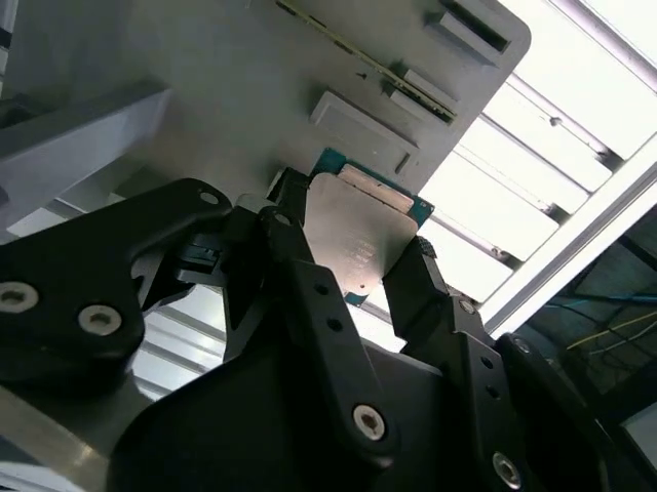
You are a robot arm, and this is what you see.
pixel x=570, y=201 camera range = 24.1 centimetres
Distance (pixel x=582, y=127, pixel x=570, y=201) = 4.4 centimetres
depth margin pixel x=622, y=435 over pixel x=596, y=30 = 89.9 centimetres
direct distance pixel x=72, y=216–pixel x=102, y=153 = 11.2 centimetres
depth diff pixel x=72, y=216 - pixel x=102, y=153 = 8.7 centimetres
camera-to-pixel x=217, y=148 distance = 22.1 centimetres
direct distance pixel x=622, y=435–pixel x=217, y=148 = 136.0 centimetres
